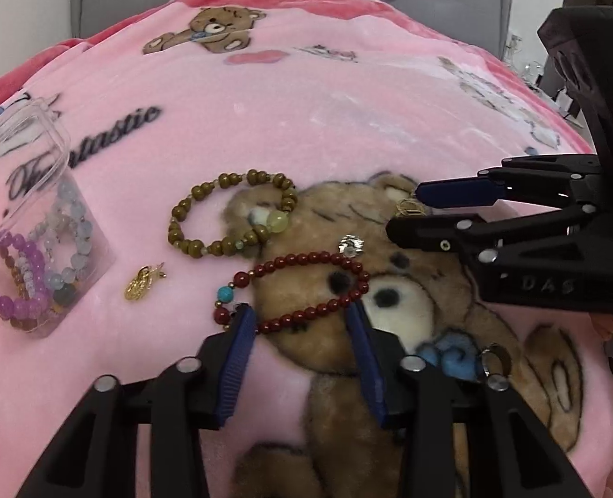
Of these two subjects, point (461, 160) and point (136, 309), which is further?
point (461, 160)

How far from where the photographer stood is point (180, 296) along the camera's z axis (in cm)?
12.5

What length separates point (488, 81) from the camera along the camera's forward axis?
1.403ft

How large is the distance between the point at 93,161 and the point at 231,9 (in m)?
0.439

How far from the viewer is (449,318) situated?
0.408 ft

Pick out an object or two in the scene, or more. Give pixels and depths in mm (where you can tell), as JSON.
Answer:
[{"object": "brown bead bracelet", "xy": [233, 213]}, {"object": "small silver ring", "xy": [495, 360]}, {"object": "clear plastic box", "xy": [23, 227]}, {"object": "gold pendant", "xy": [139, 286], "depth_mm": 124}, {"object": "silver charm", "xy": [352, 245], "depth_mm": 147}, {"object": "pink blanket", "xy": [332, 115], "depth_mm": 221}]

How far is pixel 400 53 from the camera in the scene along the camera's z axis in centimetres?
39.8

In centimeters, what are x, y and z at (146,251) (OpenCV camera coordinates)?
(-8.5, 0.1, 13.7)

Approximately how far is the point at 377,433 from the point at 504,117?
0.377 m

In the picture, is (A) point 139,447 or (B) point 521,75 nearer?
(A) point 139,447

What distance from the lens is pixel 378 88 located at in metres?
0.266

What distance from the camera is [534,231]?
0.087 meters

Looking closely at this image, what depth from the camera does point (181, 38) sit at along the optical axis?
0.352m

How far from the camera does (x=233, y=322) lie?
0.342 ft

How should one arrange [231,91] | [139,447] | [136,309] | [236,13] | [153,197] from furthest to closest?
[236,13], [231,91], [153,197], [136,309], [139,447]

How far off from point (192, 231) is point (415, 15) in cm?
91.8

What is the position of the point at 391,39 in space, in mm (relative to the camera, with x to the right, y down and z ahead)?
(159, -386, 412)

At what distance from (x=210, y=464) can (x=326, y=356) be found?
0.216ft
